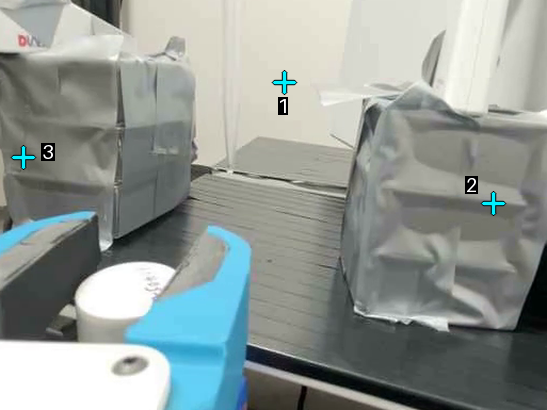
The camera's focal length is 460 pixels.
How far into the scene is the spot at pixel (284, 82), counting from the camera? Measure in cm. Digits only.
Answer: 124
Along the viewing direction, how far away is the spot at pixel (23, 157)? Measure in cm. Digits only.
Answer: 31
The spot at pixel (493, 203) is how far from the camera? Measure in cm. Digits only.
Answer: 23
